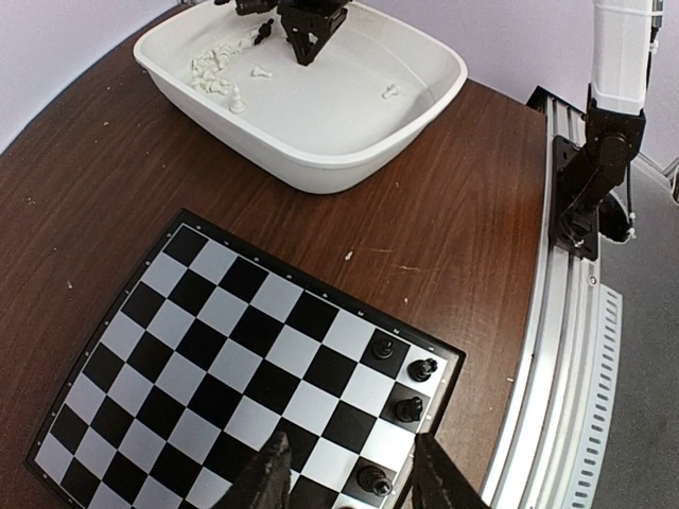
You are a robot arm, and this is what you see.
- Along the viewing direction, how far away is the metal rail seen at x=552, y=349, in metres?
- ~0.300 m
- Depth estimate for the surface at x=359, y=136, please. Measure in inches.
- ~15.1 in
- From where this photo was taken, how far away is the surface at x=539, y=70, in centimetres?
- ~46.8 cm
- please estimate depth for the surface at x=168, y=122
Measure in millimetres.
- ~368 mm
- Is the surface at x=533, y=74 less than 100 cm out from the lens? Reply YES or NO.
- YES
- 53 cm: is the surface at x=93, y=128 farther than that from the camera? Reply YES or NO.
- NO
